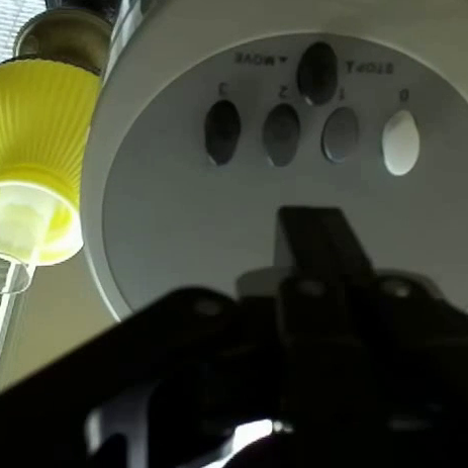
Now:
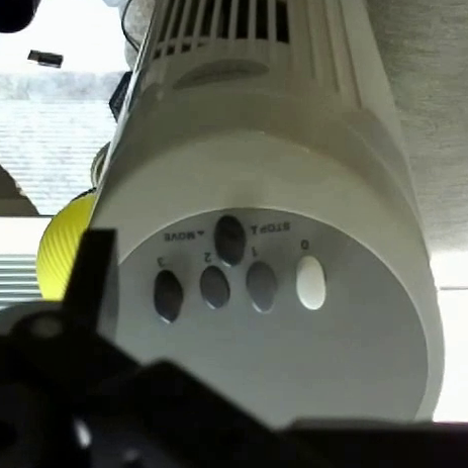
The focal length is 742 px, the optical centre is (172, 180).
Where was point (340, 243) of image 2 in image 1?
[445, 100]
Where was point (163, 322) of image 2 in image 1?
[209, 164]
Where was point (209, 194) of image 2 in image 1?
[305, 12]
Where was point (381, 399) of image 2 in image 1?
hidden
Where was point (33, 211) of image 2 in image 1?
out of view
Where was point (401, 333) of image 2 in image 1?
out of view
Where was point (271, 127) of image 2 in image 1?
out of view
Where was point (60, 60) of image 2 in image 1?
out of view
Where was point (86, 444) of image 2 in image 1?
on the gripper
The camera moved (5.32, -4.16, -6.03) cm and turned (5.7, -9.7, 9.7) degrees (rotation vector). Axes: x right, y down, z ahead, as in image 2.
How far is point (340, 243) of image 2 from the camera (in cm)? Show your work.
In image 1: (445, 100)
Lens distortion: small
Without the rotation = (445, 100) rotated by (-5.7, 9.7, -9.7) degrees = (582, 111)
Disparity in x = 582 - 340 = 242 px
Pixels from centre = 582 - 172 = 410 px
Depth = (focal length * move right - pixels from centre * move ahead) / disparity = (742 * 5.32 - 410 * (-6.03)) / 242 = (3947.44 - (-2472.3)) / 242 = 6419.74 / 242 = 26.5 cm
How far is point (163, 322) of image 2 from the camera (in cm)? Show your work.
In image 1: (209, 164)
Lens distortion: small
Without the rotation = (209, 164) rotated by (-5.7, 9.7, -9.7) degrees = (340, 221)
Disparity in x = 340 - 163 = 177 px
Pixels from centre = 340 - 172 = 168 px
Depth = (focal length * move right - pixels from centre * move ahead) / disparity = (742 * 5.32 - 168 * (-6.03)) / 177 = (3947.44 - (-1013.04)) / 177 = 4960.48 / 177 = 28.0 cm
